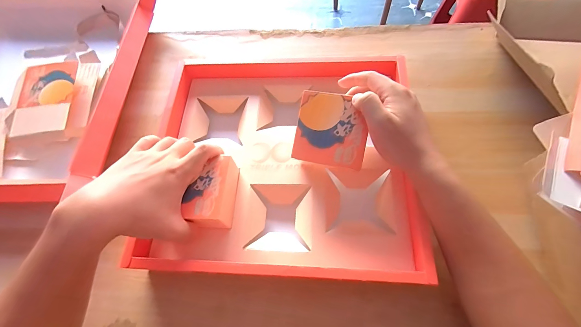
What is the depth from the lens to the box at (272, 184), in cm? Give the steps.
Edge pixels: (120, 261), (434, 261)
True span across the line of sight ≈ 45.7 cm
Apparent span = 434 - 120 = 314 px
Focal length ≈ 270 px
Distance = focal length * true span / apparent span = 270 * 45.7 / 314 = 39.3 cm
